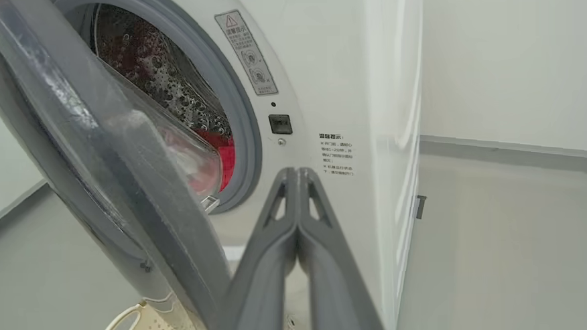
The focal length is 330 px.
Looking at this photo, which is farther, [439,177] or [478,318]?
[439,177]

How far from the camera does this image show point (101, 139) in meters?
0.133

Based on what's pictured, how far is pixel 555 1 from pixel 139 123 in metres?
0.770

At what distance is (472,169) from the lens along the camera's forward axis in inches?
34.91

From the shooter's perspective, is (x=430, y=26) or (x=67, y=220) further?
(x=67, y=220)

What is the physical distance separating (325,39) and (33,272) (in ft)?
3.183

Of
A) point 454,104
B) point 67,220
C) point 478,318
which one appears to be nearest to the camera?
point 478,318

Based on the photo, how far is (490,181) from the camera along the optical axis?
83.9 centimetres

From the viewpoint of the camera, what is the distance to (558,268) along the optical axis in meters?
0.622

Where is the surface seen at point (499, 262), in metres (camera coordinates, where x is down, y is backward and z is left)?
(0.191, -0.652, -0.406)

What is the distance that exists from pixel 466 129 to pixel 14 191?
1.360 metres

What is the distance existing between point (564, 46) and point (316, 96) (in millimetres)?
657

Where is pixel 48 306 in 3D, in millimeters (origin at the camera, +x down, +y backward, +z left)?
(324, -717, 561)

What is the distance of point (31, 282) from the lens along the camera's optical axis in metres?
0.782

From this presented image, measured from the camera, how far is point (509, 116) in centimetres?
76.5

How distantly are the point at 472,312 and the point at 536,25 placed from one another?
557 millimetres

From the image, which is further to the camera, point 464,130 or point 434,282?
point 464,130

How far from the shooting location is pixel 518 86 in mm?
717

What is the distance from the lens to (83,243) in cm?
87.0

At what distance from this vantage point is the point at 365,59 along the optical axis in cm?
23.4

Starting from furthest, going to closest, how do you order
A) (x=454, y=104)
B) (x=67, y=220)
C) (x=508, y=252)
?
(x=67, y=220) > (x=454, y=104) > (x=508, y=252)

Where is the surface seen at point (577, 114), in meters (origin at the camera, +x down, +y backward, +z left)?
(-0.108, -0.706, -0.608)

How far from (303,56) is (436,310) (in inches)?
21.49
